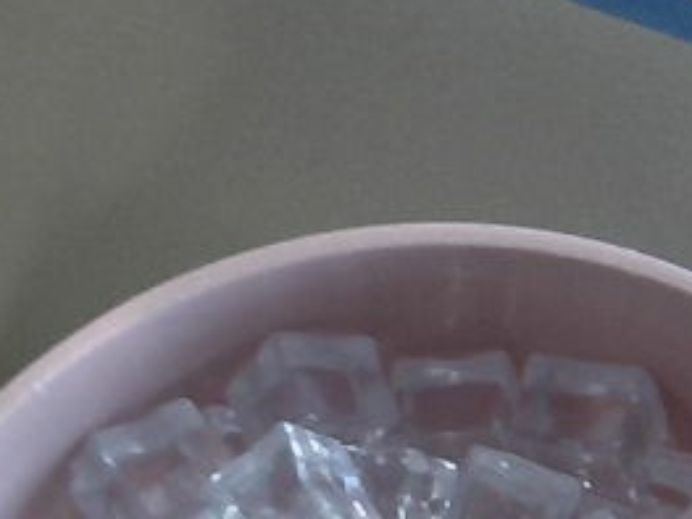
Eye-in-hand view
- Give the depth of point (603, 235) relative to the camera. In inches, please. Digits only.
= 11.4
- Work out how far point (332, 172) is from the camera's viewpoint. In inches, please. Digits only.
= 11.3
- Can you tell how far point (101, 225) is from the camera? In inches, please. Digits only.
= 11.1
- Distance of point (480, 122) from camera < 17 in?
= yep
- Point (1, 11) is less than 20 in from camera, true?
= yep
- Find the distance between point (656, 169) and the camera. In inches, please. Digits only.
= 11.5
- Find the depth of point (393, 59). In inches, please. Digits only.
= 11.4
